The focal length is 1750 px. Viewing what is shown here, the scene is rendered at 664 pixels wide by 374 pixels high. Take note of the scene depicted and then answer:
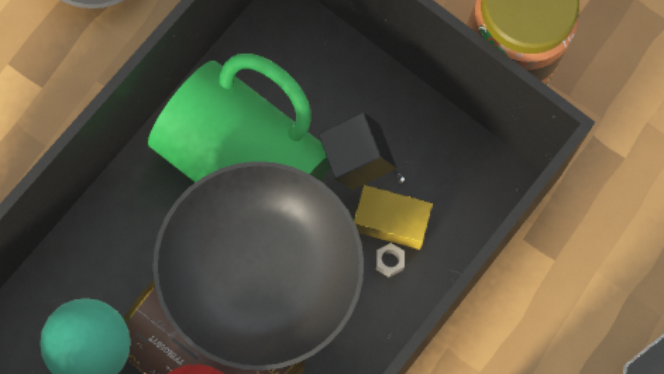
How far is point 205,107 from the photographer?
116.7 centimetres

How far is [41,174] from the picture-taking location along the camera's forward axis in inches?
43.50

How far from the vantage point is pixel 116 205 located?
1.221 metres

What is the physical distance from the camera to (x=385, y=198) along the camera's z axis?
1.213 metres

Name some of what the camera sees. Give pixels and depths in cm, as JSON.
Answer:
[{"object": "cube", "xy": [357, 151], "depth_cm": 115.6}]

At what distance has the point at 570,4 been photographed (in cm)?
114.2

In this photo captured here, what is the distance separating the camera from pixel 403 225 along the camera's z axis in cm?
120.9

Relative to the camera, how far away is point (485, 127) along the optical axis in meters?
1.252

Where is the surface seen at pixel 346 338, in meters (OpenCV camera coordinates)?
(0.010, 0.104, 1.204)

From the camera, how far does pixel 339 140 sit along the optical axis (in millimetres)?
1162
